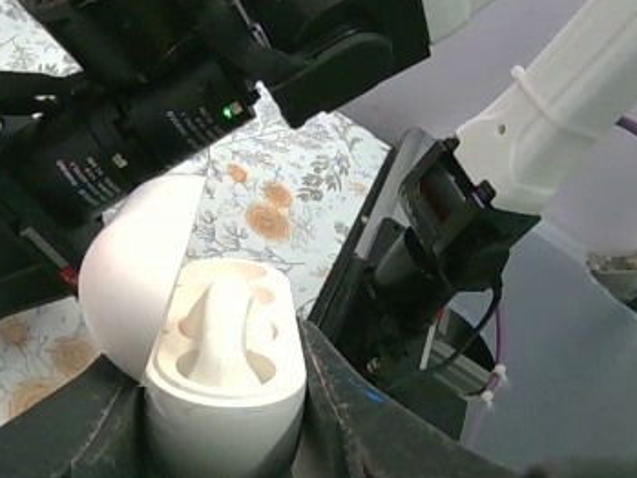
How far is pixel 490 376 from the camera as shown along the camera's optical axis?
0.59 m

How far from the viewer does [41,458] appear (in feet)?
0.24

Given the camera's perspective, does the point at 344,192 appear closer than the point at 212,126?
No

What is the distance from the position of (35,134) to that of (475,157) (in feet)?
0.94

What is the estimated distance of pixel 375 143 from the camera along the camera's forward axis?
77.0 cm

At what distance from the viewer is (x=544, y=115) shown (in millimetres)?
445

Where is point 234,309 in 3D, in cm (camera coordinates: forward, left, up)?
(10.5, 1.2, -1.0)

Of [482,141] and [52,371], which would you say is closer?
[52,371]

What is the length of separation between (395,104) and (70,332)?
506mm

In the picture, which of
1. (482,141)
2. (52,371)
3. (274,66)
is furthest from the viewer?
(482,141)

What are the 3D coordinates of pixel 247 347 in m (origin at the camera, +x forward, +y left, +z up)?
(0.104, 0.011, -0.016)

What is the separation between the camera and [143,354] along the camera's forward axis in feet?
0.33

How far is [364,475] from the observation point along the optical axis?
72mm

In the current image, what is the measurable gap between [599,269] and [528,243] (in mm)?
90

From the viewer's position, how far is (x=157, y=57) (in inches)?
11.18

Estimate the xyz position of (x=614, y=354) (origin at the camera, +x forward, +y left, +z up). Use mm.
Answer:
(718, -280, -111)

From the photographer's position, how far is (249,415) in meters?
0.10

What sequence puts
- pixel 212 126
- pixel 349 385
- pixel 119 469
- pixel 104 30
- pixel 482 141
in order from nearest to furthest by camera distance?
pixel 119 469, pixel 349 385, pixel 104 30, pixel 212 126, pixel 482 141

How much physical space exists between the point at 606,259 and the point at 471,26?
29.7cm

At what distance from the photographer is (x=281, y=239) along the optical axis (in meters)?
0.58

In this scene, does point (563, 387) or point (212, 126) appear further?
point (563, 387)

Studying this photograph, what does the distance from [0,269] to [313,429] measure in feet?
1.00

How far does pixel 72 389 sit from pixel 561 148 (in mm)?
408
